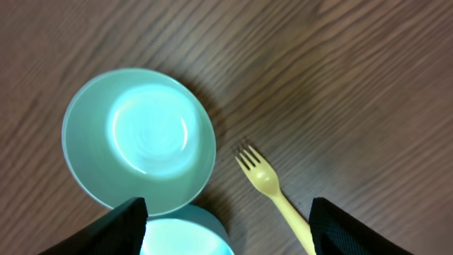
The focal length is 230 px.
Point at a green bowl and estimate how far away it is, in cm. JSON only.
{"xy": [139, 137], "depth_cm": 22.2}
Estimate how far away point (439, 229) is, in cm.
24.1
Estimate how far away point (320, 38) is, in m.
0.201
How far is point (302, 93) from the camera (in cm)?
21.2
